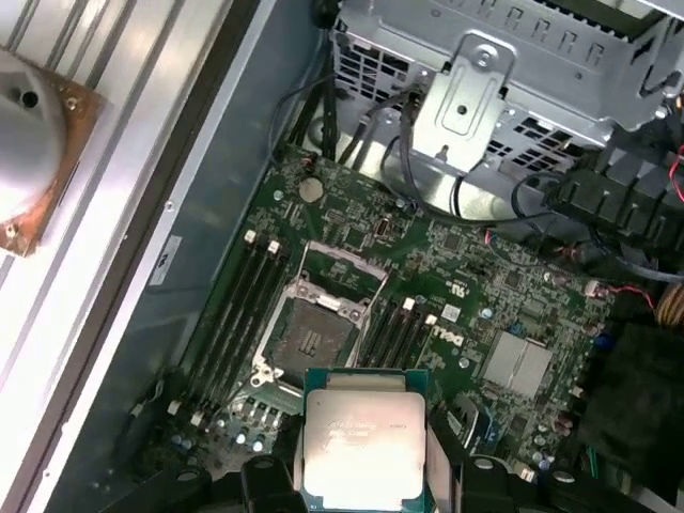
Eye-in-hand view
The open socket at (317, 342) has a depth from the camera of 13.6in.
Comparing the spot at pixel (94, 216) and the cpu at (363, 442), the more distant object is the spot at pixel (94, 216).
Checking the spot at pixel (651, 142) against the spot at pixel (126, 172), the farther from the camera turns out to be the spot at pixel (126, 172).
